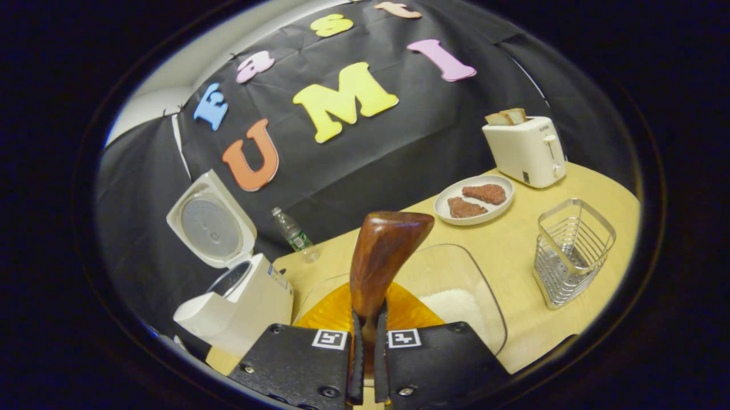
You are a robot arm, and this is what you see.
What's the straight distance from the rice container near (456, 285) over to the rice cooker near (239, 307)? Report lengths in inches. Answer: Approximately 14.2 in.
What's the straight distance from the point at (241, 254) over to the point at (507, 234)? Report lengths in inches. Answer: Approximately 23.9 in.
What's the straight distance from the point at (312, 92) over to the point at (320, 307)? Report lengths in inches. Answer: Approximately 31.3 in.
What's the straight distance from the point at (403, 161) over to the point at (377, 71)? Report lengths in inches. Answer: Approximately 17.2 in.
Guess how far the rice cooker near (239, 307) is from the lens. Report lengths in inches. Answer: Around 7.9 in.
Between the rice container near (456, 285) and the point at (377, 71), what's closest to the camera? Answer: That's the rice container near (456, 285).
